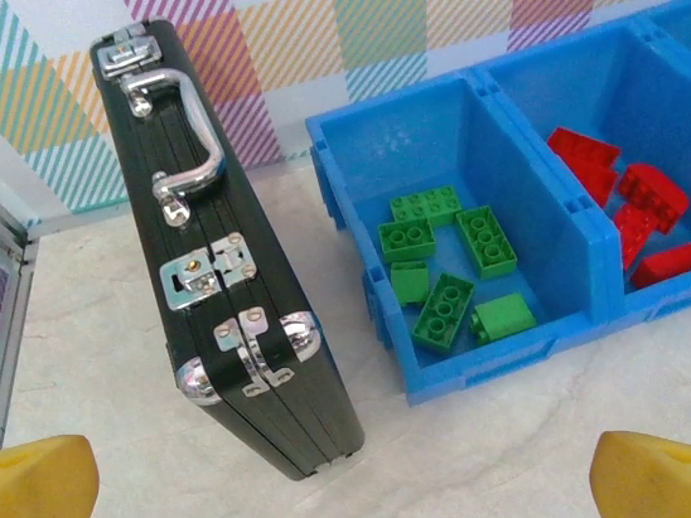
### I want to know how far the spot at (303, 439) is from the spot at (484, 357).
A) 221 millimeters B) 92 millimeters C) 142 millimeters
C

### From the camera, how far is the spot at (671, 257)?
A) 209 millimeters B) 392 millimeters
B

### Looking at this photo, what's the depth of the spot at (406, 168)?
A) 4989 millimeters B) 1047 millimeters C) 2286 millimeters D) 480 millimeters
D

